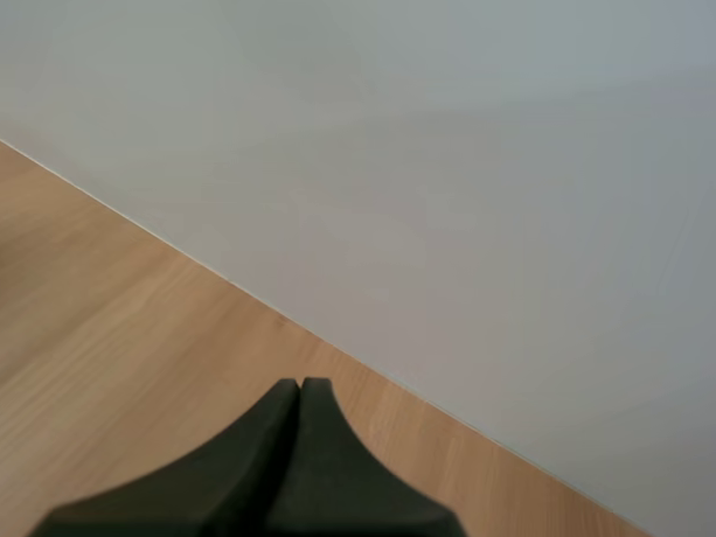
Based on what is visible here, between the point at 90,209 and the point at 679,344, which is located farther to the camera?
the point at 90,209

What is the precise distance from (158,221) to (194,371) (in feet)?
0.57

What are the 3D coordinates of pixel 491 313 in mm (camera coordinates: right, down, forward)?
(113, 38, 383)

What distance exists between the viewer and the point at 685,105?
10.22 inches

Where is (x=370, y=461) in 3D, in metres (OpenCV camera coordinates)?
(0.002, 0.032, 0.075)

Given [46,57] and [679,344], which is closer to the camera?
[679,344]

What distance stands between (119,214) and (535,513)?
524 mm

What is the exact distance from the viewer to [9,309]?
37.5 cm

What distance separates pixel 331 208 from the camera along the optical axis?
0.39 m

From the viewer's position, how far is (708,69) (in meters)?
0.25

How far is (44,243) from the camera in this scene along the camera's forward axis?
1.416ft

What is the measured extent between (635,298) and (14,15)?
0.57 metres

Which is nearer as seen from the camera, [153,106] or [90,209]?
[153,106]

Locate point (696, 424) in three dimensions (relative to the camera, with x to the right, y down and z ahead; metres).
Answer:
(0.279, 0.129, 0.369)

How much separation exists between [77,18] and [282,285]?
28.8cm

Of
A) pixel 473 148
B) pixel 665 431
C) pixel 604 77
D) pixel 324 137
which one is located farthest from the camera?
pixel 665 431

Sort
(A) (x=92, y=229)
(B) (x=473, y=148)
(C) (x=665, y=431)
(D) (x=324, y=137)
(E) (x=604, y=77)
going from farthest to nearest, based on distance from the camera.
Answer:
(A) (x=92, y=229), (C) (x=665, y=431), (D) (x=324, y=137), (B) (x=473, y=148), (E) (x=604, y=77)

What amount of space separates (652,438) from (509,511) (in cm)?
14.2

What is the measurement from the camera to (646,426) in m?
0.39

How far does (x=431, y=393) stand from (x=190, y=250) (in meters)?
0.29

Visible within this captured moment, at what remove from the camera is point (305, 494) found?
60mm

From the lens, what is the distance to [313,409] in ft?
0.32

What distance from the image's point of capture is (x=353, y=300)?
0.43m
